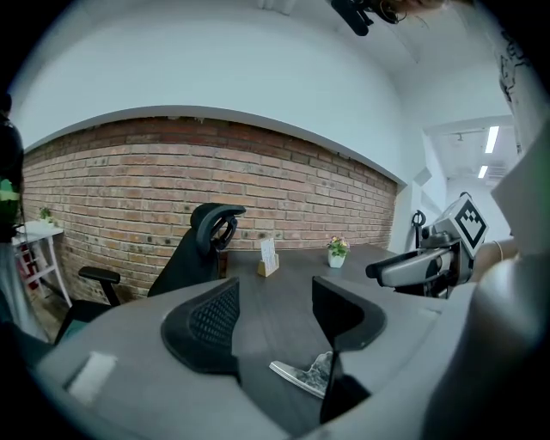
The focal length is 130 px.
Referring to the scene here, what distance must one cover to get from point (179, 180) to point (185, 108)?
33.1 cm

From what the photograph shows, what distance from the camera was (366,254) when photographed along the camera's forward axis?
2.476 ft

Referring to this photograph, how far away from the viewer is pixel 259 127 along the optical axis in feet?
2.025

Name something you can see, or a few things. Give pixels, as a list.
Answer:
- clip [301,375]

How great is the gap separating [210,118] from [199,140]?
12.2 cm

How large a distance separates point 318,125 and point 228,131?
1.535 ft

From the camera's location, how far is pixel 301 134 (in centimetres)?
61.2

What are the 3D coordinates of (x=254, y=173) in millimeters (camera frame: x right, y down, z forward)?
(-117, -223, 646)

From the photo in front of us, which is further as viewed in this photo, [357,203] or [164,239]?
[357,203]

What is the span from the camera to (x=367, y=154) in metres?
0.732

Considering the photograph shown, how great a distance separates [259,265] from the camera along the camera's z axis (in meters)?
0.464

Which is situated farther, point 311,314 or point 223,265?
point 223,265

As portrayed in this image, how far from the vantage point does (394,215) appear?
118.8 centimetres

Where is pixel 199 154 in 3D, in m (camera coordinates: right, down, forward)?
(-0.378, -0.302, 0.542)

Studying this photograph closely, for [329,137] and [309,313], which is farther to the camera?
[329,137]

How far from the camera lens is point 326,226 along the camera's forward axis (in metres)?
0.849

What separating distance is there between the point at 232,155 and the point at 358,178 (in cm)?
92.0

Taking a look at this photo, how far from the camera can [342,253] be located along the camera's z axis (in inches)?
21.16
